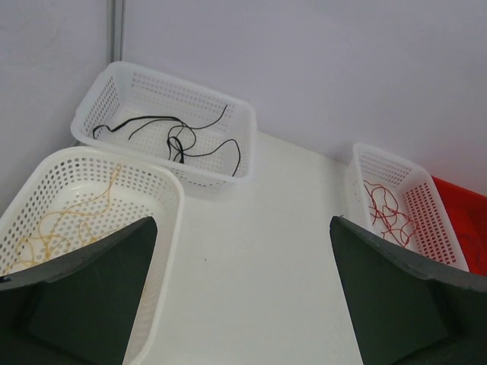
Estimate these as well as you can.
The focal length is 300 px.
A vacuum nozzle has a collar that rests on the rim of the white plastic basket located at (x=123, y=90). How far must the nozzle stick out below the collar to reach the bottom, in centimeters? about 9.8 cm
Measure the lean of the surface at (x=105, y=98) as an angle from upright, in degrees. about 9°
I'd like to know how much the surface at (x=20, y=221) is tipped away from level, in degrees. about 82°
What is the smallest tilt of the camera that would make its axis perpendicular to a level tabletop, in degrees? about 43°
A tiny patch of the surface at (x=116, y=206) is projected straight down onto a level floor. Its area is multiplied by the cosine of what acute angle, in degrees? about 1°
